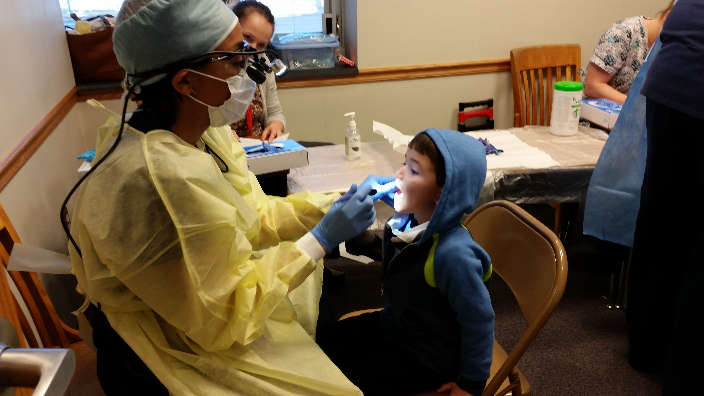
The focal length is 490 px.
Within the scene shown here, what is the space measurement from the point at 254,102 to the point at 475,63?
1.47 metres

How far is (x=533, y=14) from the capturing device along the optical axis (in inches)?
118

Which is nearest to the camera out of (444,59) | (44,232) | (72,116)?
(44,232)

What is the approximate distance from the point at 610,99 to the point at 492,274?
1.03 metres

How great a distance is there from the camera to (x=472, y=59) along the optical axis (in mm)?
3037

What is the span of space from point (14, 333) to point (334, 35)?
2886 millimetres

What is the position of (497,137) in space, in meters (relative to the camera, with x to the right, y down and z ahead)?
(0.62, -0.26, 2.08)

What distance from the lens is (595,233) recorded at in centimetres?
182

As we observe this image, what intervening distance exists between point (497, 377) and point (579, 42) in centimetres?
272

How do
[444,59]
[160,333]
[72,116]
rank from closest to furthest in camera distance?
1. [160,333]
2. [72,116]
3. [444,59]

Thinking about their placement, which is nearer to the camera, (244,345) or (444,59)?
(244,345)

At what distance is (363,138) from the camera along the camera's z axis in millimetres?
3082

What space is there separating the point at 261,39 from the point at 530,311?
1540 mm

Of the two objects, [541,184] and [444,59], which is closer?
[541,184]

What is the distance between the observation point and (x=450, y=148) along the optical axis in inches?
43.7

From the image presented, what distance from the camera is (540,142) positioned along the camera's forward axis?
2.01 meters

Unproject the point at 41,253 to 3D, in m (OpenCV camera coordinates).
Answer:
(-0.71, 0.13, 1.11)

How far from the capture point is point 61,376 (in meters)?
0.39

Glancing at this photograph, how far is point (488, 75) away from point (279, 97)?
4.37 feet

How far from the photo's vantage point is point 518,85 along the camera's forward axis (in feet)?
9.80

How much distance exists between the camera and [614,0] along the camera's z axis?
3068 millimetres

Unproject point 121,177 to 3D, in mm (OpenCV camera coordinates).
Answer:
(-432, -38, 910)

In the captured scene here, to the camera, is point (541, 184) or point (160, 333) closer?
point (160, 333)
